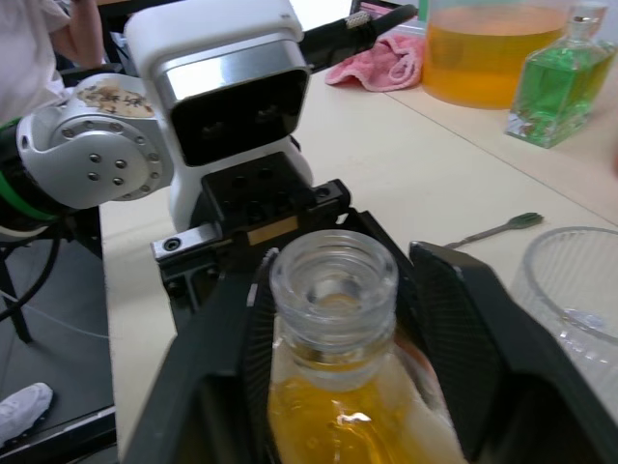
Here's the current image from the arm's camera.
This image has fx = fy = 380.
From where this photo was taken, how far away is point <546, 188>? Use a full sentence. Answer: The distance between the lens and point <546, 188> is 356 mm.
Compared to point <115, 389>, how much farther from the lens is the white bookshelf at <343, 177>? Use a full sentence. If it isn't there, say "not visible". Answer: not visible
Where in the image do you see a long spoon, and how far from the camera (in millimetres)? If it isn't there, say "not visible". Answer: <497, 228>, 315 mm
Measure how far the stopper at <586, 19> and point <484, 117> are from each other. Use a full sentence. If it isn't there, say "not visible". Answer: Measured in 3D, the distance from the stopper at <586, 19> to point <484, 117> is 135 mm.
